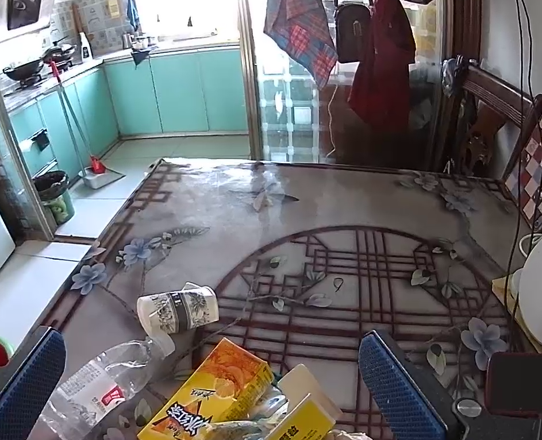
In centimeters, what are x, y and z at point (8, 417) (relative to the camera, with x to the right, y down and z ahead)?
(-6.3, 5.0, 5.9)

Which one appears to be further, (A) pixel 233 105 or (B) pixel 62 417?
(A) pixel 233 105

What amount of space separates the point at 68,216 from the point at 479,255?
2118 mm

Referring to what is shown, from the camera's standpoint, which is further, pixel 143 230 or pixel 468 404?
pixel 143 230

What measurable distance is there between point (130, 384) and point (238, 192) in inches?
16.96

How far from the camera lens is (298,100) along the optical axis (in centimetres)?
121.7

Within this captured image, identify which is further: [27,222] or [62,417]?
[27,222]

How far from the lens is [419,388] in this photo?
0.269 ft

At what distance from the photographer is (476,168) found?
88.6 centimetres

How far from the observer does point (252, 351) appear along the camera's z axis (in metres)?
0.40

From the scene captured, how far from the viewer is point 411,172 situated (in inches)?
28.85

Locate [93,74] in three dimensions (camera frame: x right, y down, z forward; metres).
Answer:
(-1.354, -1.170, 2.375)

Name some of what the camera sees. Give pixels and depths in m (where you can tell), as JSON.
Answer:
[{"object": "tipped paper cup", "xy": [178, 309], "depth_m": 0.396}, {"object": "phone", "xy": [540, 383]}, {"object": "empty clear plastic bottle", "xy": [103, 386]}, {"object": "yellow-orange drink carton", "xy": [207, 401], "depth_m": 0.292}]

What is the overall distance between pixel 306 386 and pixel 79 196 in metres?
2.30

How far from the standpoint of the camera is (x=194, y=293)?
0.41m

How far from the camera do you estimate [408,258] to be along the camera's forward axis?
0.52 meters

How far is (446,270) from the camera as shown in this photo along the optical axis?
19.37 inches

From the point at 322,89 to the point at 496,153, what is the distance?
619 millimetres
